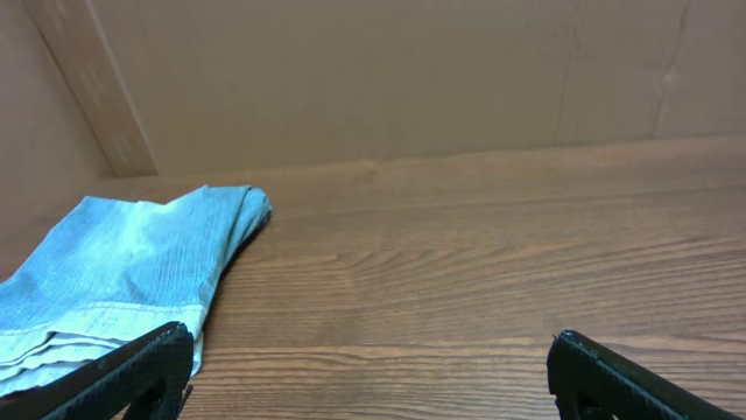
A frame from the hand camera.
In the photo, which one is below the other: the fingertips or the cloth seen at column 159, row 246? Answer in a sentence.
In the photo, the fingertips are below the cloth seen at column 159, row 246.

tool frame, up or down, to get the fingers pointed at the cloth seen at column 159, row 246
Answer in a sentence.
Go down.

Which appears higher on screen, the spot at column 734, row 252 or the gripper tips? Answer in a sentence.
In the 2D image, the spot at column 734, row 252 appears higher than the gripper tips.

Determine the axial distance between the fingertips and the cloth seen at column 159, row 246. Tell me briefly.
Looks like 10.1 inches.

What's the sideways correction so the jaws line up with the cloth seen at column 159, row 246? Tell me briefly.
Around 8.6 inches to the left.

